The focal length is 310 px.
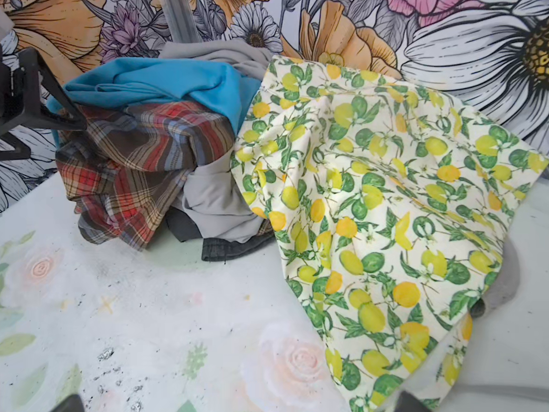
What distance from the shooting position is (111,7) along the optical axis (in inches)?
22.38

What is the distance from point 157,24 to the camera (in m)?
0.649

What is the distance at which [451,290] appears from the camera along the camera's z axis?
281mm

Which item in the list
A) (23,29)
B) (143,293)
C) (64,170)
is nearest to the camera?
(143,293)

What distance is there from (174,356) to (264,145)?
0.789ft

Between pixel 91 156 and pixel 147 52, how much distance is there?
0.357m

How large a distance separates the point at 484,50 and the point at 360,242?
25.2cm

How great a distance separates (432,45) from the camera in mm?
417

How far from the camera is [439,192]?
1.162 ft

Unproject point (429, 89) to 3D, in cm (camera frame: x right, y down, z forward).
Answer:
(18.0, -12.6, 40.5)

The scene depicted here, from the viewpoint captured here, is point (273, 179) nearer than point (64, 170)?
Yes

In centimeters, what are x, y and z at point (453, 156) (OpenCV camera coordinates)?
(19.9, -5.0, 38.5)

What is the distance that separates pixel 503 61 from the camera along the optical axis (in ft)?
1.252

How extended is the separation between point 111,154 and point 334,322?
29.8cm

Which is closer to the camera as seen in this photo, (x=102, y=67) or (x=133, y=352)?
(x=133, y=352)

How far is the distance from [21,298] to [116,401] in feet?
0.710

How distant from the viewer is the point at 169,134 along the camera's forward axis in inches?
13.01

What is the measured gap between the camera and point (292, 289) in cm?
32.5

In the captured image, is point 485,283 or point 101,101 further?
point 101,101

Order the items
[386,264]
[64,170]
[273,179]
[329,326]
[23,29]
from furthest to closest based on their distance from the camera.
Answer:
[23,29], [64,170], [273,179], [386,264], [329,326]

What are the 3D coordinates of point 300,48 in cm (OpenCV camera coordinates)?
(3.8, -24.1, 54.5)

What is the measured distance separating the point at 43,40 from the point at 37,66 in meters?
0.337

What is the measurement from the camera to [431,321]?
269 millimetres
